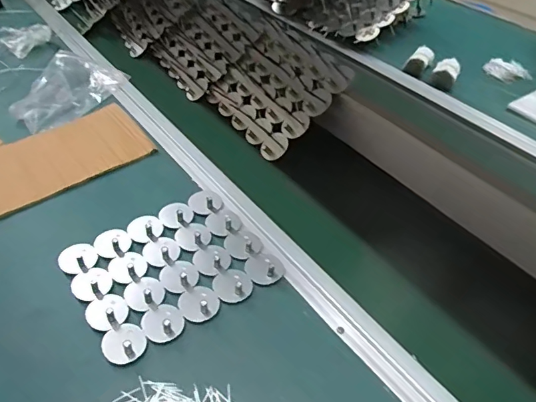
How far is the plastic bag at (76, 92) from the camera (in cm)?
80.1
